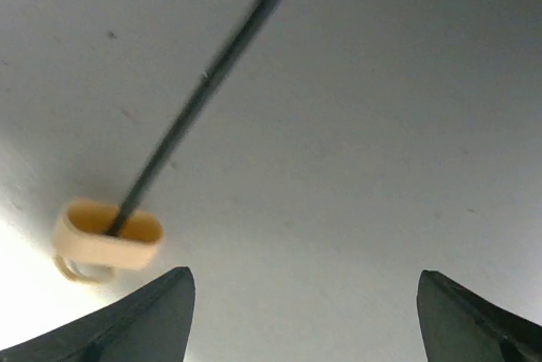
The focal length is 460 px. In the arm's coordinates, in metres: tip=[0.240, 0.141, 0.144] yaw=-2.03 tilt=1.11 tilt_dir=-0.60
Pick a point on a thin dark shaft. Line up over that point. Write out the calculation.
Thin dark shaft: at (263, 9)
Where the gripper would land: (242, 298)
Offset right in the picture ≈ 0.006 m
Offset up in the picture ≈ 0.205 m
Picture right, in the arm's axes = (cos(yaw), sin(yaw)) = (cos(-2.03), sin(-2.03)) = (-0.443, -0.896)
Picture up, in the arm's axes = (-sin(yaw), cos(yaw)) = (0.896, -0.443)
Move = offset right · picture right + offset up · picture up = 0.006 · (-0.443, -0.896) + 0.205 · (0.896, -0.443) = (0.181, -0.096) m
New position = tip + move = (0.240, 0.141) + (0.181, -0.096) = (0.421, 0.045) m
Distance to move = √(0.181² + (-0.096)²) = 0.205 m
Lined up to begin with (within 0.02 m)? 0.205 ≥ 0.02, so no
